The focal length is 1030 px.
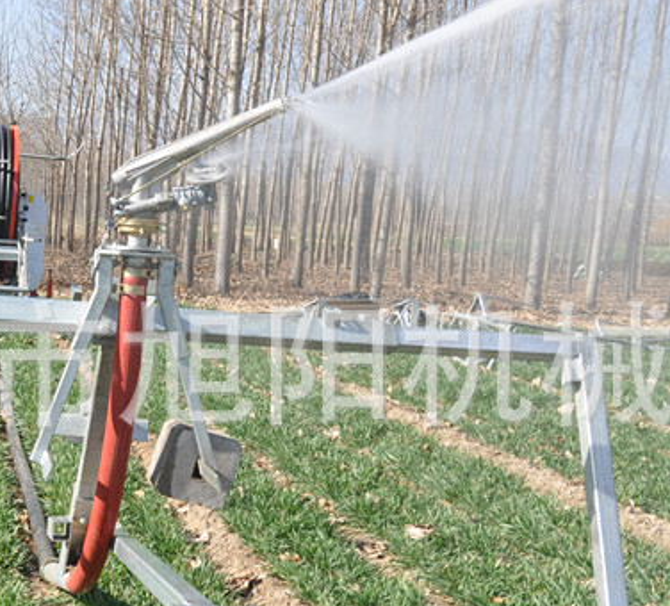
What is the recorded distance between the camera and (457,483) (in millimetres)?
6871

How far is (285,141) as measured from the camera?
31007mm

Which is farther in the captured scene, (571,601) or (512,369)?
(512,369)

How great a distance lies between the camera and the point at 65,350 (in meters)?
11.4

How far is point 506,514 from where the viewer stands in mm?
6251

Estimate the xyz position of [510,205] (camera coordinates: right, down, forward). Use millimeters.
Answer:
(6039, -3345, 36388)

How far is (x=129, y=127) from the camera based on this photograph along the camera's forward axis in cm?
2875

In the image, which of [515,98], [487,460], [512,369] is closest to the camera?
[487,460]

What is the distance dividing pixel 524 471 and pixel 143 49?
57.4 ft

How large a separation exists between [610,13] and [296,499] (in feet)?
71.2

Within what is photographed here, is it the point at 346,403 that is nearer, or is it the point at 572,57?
the point at 346,403

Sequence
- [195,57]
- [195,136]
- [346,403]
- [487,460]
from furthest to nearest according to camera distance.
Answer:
[195,57], [346,403], [487,460], [195,136]

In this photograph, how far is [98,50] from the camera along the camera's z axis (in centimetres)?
2687

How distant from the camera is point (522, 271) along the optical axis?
3850 centimetres

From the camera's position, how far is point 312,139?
108ft

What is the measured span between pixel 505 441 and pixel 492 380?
3.08 m

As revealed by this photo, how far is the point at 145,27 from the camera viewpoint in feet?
75.7

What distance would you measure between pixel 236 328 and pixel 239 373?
847 cm

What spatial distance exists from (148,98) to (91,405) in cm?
2320

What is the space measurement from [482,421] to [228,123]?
6843 mm

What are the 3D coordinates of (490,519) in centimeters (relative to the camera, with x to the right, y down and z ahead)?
(93, 130, 620)

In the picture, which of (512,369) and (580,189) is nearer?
(512,369)

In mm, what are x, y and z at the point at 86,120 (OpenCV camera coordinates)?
(-6610, -4852, 27117)
